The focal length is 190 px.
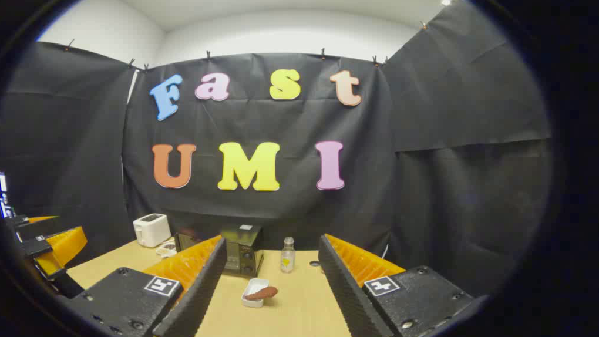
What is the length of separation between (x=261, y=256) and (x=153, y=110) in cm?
123.0

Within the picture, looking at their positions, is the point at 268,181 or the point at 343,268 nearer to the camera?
the point at 343,268

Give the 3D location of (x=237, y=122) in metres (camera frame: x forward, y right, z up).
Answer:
(1.019, -0.355, 0.307)

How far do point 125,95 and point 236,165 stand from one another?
3.508 feet

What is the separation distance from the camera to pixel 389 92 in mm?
1086

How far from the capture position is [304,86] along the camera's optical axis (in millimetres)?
1070

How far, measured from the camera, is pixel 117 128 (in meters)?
0.776

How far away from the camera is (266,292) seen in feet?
1.466

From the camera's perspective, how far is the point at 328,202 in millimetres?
1045

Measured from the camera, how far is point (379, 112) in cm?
109.4

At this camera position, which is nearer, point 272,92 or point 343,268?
point 343,268

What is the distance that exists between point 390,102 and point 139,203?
1.888m

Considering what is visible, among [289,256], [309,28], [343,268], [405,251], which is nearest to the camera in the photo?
[343,268]

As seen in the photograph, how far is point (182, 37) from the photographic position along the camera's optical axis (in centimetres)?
110.8

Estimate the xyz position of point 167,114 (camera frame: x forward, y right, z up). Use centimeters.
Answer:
(93.7, -83.7, 40.5)

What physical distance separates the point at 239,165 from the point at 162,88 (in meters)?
0.859

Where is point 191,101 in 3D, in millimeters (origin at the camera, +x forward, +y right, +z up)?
(969, -669, 490)

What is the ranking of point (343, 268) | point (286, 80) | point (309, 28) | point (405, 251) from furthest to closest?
point (309, 28), point (286, 80), point (405, 251), point (343, 268)

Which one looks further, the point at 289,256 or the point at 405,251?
the point at 405,251

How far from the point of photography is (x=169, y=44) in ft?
3.533

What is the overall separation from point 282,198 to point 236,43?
4.754 feet

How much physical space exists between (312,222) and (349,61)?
125.5 centimetres

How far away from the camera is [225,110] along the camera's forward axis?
1.008m
